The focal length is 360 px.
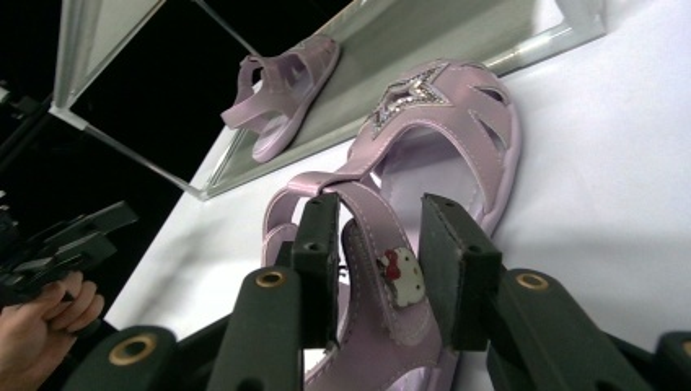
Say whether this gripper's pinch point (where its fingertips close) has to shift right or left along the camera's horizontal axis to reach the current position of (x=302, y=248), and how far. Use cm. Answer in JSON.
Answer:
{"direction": "left", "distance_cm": 1.8}

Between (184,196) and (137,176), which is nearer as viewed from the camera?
(184,196)

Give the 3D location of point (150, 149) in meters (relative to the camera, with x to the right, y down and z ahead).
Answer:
(-0.649, -0.155, 1.179)

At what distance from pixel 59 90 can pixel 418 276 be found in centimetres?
41.6

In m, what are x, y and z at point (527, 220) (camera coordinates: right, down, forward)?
(0.067, 0.009, 0.131)

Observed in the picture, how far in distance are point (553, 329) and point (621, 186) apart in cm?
8.5

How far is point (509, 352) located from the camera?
0.202 feet

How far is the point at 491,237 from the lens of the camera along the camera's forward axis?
13.8cm

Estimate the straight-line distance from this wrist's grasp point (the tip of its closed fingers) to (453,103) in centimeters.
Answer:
6.2

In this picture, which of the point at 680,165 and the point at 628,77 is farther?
the point at 628,77

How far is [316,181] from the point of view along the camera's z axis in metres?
0.109

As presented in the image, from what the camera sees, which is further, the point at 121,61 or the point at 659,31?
the point at 121,61

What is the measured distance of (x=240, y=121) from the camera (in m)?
0.335

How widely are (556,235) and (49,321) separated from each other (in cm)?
44.8

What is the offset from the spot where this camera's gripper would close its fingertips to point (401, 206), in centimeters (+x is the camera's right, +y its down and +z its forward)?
(2.1, -0.1, 7.5)

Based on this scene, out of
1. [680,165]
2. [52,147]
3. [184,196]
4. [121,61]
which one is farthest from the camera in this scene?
[121,61]

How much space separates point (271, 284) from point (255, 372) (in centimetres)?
2.1

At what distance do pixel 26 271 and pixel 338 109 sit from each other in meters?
0.318

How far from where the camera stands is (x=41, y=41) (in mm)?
1000

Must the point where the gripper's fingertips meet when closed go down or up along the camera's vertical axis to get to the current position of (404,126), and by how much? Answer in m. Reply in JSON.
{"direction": "up", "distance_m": 0.031}

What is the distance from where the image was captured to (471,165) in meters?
0.130

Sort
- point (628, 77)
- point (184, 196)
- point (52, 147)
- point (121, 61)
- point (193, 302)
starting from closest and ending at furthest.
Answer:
point (628, 77) → point (193, 302) → point (184, 196) → point (52, 147) → point (121, 61)

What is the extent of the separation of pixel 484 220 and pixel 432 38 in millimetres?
178

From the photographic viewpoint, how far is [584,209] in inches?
4.63

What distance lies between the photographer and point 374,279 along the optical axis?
3.40 inches

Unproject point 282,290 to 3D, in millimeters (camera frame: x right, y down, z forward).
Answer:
(-11, 17, 65)

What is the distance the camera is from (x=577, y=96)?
0.143 m
